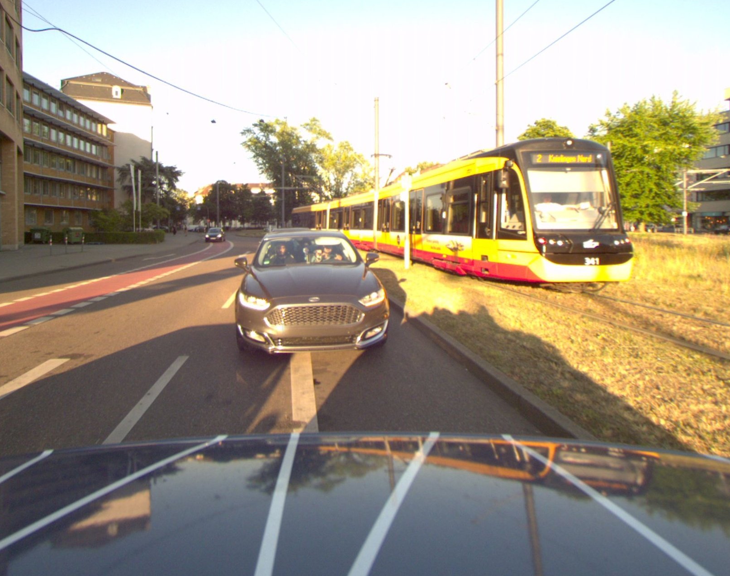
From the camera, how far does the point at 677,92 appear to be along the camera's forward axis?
4989 centimetres

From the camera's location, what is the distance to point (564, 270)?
930cm

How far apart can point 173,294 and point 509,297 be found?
8004mm

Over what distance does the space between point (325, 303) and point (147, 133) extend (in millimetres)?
65488

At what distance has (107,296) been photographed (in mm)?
9580

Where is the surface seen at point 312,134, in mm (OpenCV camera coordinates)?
(-9381, -26758, 68619)

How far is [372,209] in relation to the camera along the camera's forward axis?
2173cm

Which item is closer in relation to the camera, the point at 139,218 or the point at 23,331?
the point at 23,331

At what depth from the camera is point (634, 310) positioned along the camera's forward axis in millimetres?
8939

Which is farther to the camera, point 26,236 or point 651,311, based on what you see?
point 26,236

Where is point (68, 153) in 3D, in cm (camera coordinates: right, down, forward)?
(-3353, -1488, 4001)

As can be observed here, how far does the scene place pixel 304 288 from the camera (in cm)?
483

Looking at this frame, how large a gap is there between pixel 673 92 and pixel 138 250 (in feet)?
193

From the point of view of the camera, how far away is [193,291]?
1054 cm

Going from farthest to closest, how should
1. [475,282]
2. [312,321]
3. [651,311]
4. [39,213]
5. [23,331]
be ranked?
1. [39,213]
2. [475,282]
3. [651,311]
4. [23,331]
5. [312,321]

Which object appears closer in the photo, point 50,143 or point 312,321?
point 312,321

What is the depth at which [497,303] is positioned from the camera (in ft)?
29.0

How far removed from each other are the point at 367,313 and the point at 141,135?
65.5m

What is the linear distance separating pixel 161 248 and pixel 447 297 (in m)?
27.2

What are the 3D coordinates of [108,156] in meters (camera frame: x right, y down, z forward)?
(-36.02, -18.03, 50.63)

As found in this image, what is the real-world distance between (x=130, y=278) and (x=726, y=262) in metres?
21.5

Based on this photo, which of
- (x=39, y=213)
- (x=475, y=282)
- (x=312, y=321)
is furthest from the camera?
(x=39, y=213)

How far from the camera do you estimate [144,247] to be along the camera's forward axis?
98.2 ft
